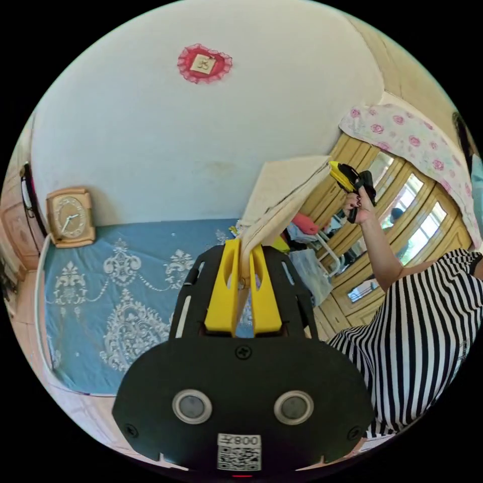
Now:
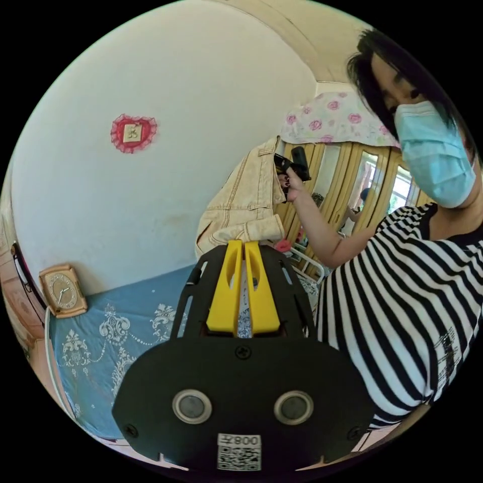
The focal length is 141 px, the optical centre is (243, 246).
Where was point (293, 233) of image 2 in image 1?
[321, 221]
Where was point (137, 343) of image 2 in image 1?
[144, 287]
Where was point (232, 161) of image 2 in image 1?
[292, 129]
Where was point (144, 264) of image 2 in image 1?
[170, 204]
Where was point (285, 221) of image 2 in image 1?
[318, 206]
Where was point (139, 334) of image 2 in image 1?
[149, 277]
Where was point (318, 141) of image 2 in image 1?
[375, 144]
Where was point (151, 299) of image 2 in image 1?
[170, 242]
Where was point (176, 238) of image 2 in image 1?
[213, 186]
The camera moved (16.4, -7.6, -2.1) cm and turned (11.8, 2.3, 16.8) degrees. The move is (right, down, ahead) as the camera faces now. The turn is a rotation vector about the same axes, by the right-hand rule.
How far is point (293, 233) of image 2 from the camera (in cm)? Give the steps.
Same point in image 1: (321, 221)
Lens distortion: too large to triangulate
Depth ~ 133.7 cm
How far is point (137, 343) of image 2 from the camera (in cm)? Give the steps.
Same point in image 1: (144, 287)
Lens distortion: too large to triangulate
Depth ~ 52.6 cm
